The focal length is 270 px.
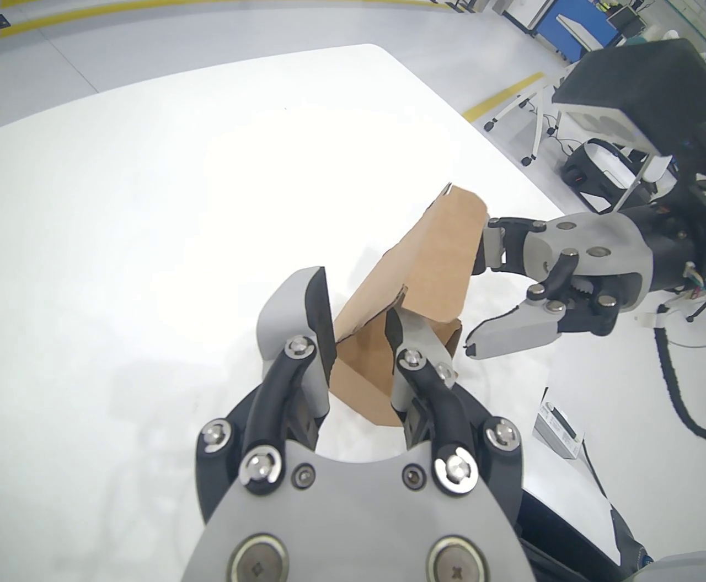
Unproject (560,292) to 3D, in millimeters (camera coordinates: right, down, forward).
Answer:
(106, 1, 137)

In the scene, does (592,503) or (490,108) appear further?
(490,108)

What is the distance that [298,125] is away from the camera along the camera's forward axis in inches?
13.37

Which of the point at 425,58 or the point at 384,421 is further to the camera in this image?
the point at 425,58

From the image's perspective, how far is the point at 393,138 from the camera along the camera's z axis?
15.96 inches

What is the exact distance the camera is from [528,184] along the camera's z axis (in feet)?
1.64

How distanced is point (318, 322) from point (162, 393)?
0.15 meters

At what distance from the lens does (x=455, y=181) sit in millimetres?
417

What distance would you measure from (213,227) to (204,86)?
8.32 inches

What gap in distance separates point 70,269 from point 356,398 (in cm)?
23.3

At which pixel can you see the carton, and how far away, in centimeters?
[436,263], 10.5 centimeters

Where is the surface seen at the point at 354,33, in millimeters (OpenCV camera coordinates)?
(-47, -1975, 1920)

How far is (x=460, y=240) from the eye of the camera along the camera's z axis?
0.12 m

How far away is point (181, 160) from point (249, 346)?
0.659 feet

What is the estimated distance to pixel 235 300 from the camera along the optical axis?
0.22m

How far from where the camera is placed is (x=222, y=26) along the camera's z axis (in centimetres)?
141.3

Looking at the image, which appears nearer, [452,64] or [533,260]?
[533,260]

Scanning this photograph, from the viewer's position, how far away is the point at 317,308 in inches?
4.30
